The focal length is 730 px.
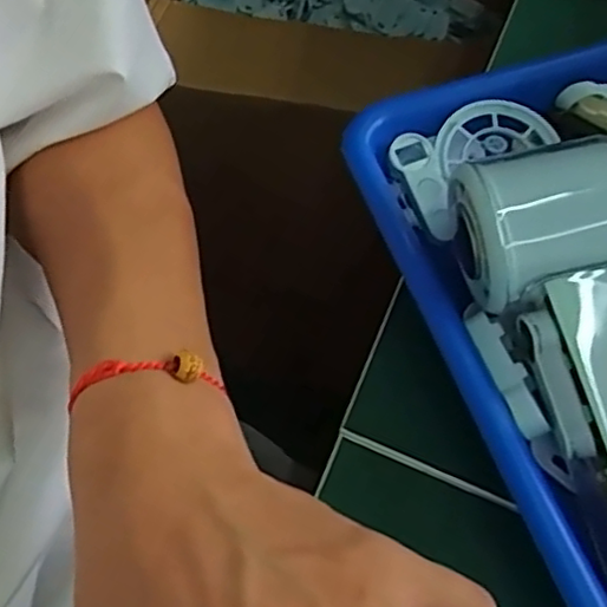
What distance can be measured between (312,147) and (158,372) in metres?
0.436

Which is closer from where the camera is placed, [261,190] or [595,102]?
[595,102]

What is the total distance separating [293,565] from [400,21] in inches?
31.26

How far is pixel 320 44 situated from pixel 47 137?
0.504 m

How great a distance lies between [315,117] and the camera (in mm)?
592

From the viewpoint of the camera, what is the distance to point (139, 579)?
18.3 cm

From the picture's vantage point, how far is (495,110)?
0.328 metres

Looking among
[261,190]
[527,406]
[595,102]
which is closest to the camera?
[527,406]

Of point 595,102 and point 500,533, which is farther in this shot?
point 595,102

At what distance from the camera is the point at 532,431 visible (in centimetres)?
26.6

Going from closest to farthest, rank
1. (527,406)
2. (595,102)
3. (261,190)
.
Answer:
(527,406), (595,102), (261,190)

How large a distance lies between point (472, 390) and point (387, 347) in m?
0.050

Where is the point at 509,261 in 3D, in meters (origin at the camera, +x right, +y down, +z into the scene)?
(0.071, -0.016, 0.266)

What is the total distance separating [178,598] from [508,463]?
0.124 metres

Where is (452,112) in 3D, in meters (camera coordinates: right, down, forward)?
(0.064, -0.085, 0.324)

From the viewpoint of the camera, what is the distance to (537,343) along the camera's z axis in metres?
0.263

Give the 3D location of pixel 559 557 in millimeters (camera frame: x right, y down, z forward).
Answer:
(75, 75, 238)

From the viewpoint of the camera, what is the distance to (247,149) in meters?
0.660

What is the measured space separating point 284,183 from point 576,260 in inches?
17.10

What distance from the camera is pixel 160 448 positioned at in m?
0.200

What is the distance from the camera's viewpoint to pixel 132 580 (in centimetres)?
18.4

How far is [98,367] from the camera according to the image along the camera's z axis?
21.6cm
